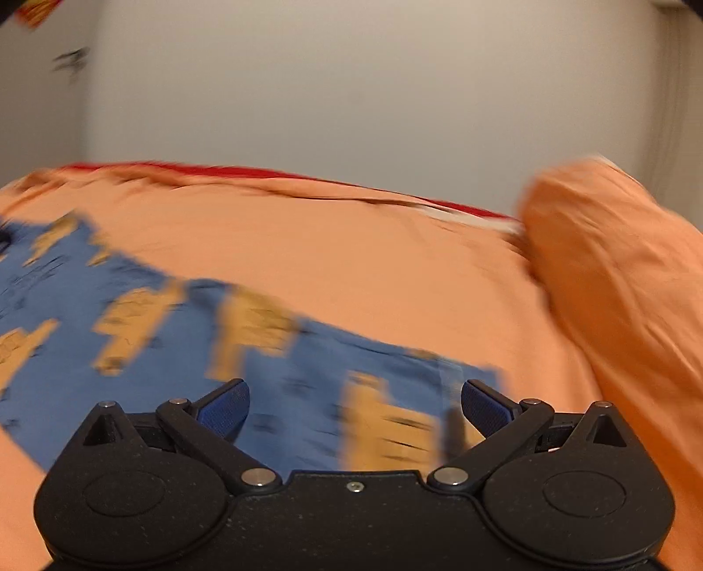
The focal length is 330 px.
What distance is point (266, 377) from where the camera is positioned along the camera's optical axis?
15.9 centimetres

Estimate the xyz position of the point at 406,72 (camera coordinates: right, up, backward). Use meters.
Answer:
(0.177, 0.822, -0.943)

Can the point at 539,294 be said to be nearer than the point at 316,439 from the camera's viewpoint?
No

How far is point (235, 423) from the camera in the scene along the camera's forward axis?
113mm

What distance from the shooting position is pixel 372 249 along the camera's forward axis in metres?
0.337

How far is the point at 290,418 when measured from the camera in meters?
0.144

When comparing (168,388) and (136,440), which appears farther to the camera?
(168,388)

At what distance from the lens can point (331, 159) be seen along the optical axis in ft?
3.666

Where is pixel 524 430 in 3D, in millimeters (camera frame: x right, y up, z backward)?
(44, -33, -72)

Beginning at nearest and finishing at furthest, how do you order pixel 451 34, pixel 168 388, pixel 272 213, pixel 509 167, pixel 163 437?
pixel 163 437 < pixel 168 388 < pixel 272 213 < pixel 451 34 < pixel 509 167

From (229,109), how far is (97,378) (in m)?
1.173

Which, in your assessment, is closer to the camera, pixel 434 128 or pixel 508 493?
pixel 508 493

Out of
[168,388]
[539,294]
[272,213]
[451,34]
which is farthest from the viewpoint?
[451,34]

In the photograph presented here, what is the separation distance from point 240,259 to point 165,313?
99mm

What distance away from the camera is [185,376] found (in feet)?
0.477

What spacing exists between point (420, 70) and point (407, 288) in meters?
1.069

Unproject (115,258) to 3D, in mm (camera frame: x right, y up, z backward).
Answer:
(-206, 39, -223)

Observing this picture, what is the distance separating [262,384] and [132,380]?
0.231 feet

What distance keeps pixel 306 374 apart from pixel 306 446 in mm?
42

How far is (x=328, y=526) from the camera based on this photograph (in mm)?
44

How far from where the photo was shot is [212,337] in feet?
0.550

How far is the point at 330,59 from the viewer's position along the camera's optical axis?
90.3 cm

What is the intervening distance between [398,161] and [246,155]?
1.864 ft
